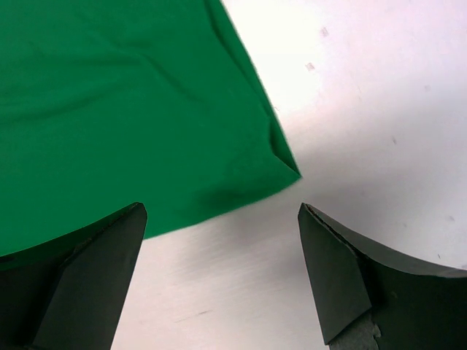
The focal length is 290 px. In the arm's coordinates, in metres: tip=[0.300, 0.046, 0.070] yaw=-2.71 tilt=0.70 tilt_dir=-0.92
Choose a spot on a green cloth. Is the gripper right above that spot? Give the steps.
Green cloth: at (133, 100)
Spot straight below the gripper: (240, 185)
Error right in the image ≈ -0.079 m
Error up in the image ≈ 0.060 m
Image right, in the arm's axes = (cos(yaw), sin(yaw)) = (cos(-2.71), sin(-2.71)) = (-0.908, -0.418)
Image up, in the arm's axes = (-sin(yaw), cos(yaw)) = (0.418, -0.908)
Move = error right × image right + error up × image up = -0.079 × (-0.908, -0.418) + 0.060 × (0.418, -0.908) = (0.097, -0.021) m
New position = tip + move = (0.300, 0.046) + (0.097, -0.021) = (0.397, 0.025) m
Length of the move = √(0.097² + (-0.021)²) = 0.099 m
Lined up (within 0.02 m)? 0.099 ≥ 0.02, so no
